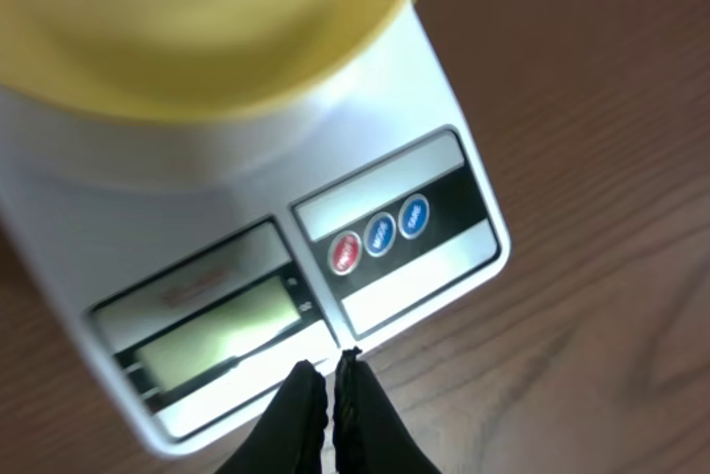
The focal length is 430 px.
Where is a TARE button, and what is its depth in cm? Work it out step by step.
Pixel: (414, 215)
Opposite edges: (414, 195), (414, 237)
Span in the image = 237 - 195 = 42 px
True span ≈ 1.5 cm
Distance = focal length × true span / span in the image = 430 × 1.5 / 42 = 15.4 cm
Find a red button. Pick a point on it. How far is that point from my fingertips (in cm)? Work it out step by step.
Where the fingertips would meet: at (330, 389), depth ≈ 9.5 cm
Red button: at (345, 252), depth ≈ 15.2 cm
Ahead = object depth - fingertip depth = 15.2 - 9.5 = 5.7 cm
Right of the fingertips ≈ 0.5 cm
Down from the fingertips ≈ -2.9 cm
Total distance = √(ahead² + right² + down²) = √(5.7² + 0.5² + (-2.9)²) = 6.4 cm
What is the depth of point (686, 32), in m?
0.203
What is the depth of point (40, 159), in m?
0.127
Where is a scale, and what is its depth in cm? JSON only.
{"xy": [213, 283], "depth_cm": 14.1}
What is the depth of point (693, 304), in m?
0.205
